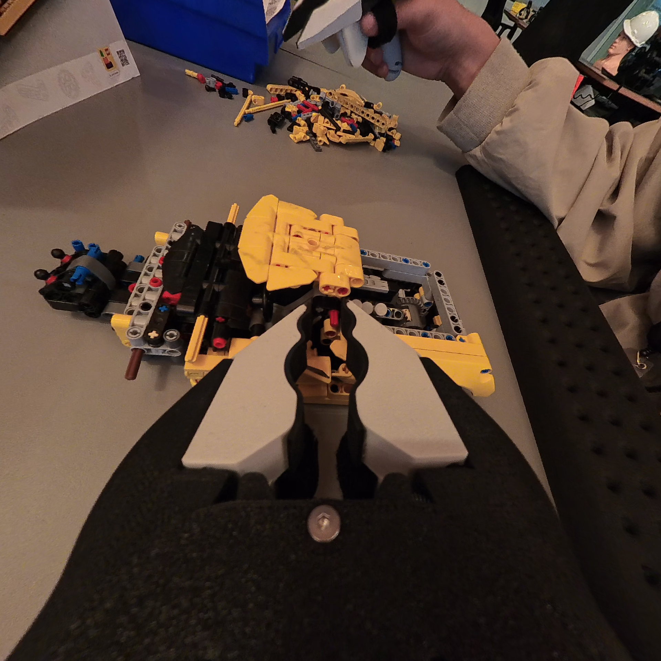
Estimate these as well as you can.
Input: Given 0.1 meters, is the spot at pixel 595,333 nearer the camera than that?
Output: no
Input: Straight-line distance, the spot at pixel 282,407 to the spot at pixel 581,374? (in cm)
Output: 25.1 centimeters
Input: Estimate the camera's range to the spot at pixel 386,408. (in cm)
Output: 7.7 centimeters
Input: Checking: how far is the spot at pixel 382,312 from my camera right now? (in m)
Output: 0.170 meters
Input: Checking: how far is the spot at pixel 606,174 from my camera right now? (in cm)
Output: 30.3 centimeters
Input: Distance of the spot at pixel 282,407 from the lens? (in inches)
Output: 3.0 inches
